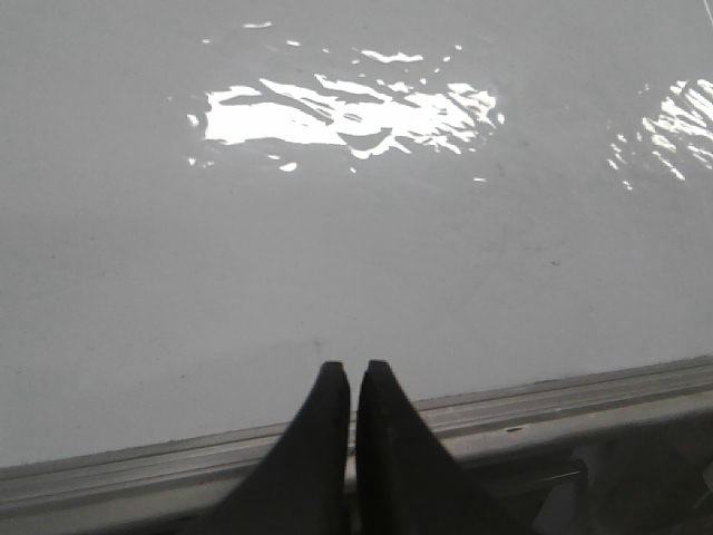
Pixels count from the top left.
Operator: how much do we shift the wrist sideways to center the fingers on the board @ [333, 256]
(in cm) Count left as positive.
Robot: +0.7
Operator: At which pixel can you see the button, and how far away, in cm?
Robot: not in view
